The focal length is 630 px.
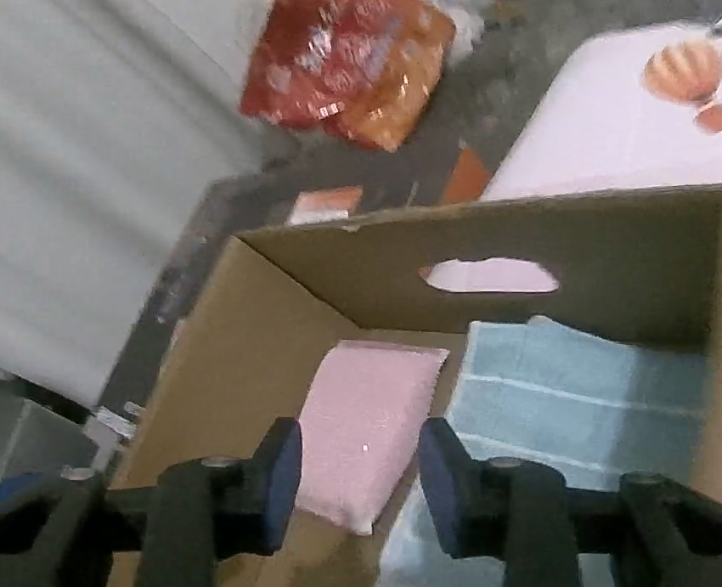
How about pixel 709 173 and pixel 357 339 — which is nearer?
pixel 709 173

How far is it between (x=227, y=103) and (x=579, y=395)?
56.52 inches

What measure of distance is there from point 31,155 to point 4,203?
121 mm

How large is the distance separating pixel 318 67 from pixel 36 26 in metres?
0.649

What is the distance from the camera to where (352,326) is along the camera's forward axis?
1.407 feet

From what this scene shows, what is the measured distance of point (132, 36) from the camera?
1363 millimetres

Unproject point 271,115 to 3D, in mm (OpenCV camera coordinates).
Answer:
(-198, -395, 1359)

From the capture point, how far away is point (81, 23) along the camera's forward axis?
1.266m

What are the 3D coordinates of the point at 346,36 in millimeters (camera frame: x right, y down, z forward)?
(-33, -571, 1331)

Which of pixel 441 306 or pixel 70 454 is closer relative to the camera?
pixel 441 306

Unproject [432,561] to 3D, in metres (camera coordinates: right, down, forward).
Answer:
(0.033, 0.121, 0.269)

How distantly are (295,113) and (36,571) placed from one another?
4.501 feet

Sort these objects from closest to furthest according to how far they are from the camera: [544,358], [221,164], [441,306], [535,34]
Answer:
[544,358] < [441,306] < [535,34] < [221,164]

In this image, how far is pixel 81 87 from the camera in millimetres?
1269

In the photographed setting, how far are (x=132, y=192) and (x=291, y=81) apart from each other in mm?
435

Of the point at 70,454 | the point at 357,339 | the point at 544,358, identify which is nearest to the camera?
the point at 544,358

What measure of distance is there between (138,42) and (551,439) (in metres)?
1.421

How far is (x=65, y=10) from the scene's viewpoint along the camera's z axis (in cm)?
123.5

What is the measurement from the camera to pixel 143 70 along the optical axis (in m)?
1.389

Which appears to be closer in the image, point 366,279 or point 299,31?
point 366,279

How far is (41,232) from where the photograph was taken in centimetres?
119.3

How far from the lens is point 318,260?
1.214ft

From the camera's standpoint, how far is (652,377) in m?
0.278
